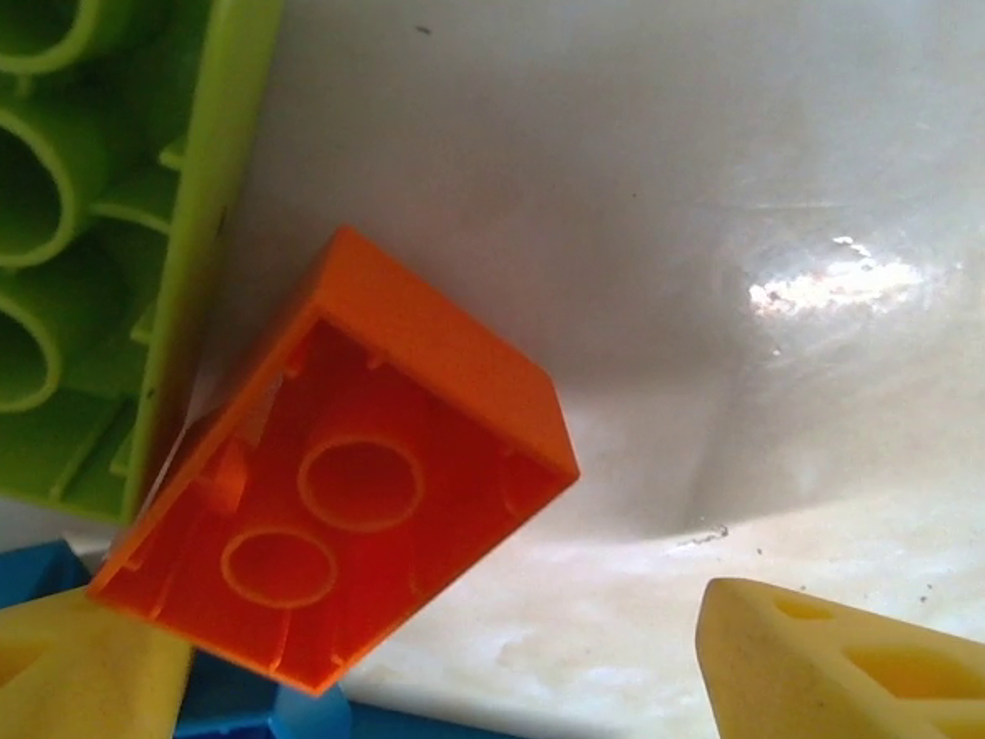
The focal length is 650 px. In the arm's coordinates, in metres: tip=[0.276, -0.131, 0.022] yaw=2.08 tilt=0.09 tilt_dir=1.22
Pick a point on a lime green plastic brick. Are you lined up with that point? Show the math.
Lime green plastic brick: at (93, 90)
Going straight down, the gripper lands at: (446, 551)
Error right in the picture ≈ -0.035 m
Error up in the picture ≈ 0.069 m
Picture right, in the arm's axes = (cos(yaw), sin(yaw)) = (cos(2.08), sin(2.08)) = (-0.487, 0.873)
Picture up, in the arm's axes = (-sin(yaw), cos(yaw)) = (-0.873, -0.487)
Move = error right × picture right + error up × picture up = -0.035 × (-0.487, 0.873) + 0.069 × (-0.873, -0.487) = (-0.043, -0.064) m
Target = tip + move = (0.276, -0.131) + (-0.043, -0.064) = (0.233, -0.195) m
Distance to move = √((-0.043)² + (-0.064)²) = 0.077 m
Lined up (within 0.02 m)? 0.077 ≥ 0.02, so no
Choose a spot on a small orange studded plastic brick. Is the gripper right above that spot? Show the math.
Small orange studded plastic brick: at (340, 494)
Going straight down, the gripper lands at: (446, 551)
Error right in the picture ≈ -0.013 m
Error up in the picture ≈ 0.030 m
Picture right, in the arm's axes = (cos(yaw), sin(yaw)) = (cos(2.08), sin(2.08)) = (-0.487, 0.873)
Picture up, in the arm's axes = (-sin(yaw), cos(yaw)) = (-0.873, -0.487)
Move = error right × picture right + error up × picture up = -0.013 × (-0.487, 0.873) + 0.030 × (-0.873, -0.487) = (-0.020, -0.026) m
Target = tip + move = (0.276, -0.131) + (-0.020, -0.026) = (0.256, -0.157) m
Distance to move = √((-0.020)² + (-0.026)²) = 0.033 m
Lined up (within 0.02 m)? 0.033 ≥ 0.02, so no
